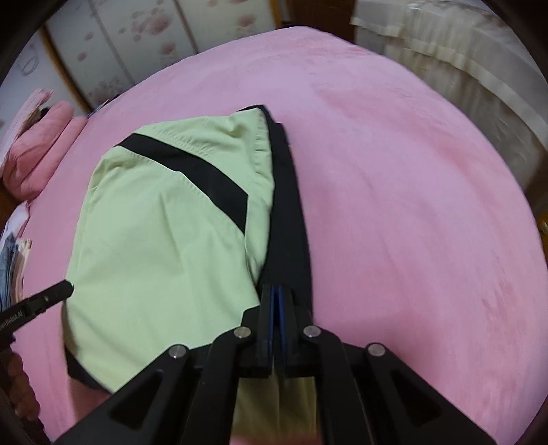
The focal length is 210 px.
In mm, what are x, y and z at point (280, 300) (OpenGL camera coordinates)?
(4, -33, -103)

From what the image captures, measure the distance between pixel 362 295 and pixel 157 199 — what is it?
7.24 inches

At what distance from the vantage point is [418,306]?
0.382 ft

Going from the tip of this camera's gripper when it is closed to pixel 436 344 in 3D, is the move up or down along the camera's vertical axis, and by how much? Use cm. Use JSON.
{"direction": "down", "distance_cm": 4.1}

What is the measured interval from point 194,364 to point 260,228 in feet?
0.33

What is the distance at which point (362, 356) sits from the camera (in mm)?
65

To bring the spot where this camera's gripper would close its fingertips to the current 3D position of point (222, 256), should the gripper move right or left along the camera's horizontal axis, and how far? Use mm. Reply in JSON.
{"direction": "left", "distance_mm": 35}

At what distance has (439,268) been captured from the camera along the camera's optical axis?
0.12 meters

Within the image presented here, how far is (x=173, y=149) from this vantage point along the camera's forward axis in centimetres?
19.4

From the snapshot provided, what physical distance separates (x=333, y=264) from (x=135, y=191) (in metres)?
0.20

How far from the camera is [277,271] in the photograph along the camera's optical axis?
134mm

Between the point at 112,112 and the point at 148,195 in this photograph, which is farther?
the point at 112,112

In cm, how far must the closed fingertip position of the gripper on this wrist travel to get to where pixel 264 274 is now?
1.4

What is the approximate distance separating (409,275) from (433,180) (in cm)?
10.8

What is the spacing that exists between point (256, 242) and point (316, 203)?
64 millimetres

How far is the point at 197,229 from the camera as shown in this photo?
155mm

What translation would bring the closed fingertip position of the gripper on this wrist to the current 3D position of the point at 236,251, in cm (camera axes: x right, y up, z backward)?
(-2.6, 2.6, -1.0)

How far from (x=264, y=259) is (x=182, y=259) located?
2.45 inches

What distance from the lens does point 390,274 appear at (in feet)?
0.43

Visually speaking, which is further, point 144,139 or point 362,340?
point 144,139

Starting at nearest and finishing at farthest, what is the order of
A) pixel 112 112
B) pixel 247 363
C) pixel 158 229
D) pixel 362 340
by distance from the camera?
pixel 247 363 → pixel 362 340 → pixel 158 229 → pixel 112 112

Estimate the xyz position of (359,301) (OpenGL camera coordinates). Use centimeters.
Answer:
(5.9, -4.5, -12.9)

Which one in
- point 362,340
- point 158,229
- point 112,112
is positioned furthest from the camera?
point 112,112

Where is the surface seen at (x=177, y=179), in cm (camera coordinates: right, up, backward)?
(-8.9, 5.3, -17.7)

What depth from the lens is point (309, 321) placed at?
88mm

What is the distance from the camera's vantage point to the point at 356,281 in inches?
5.34
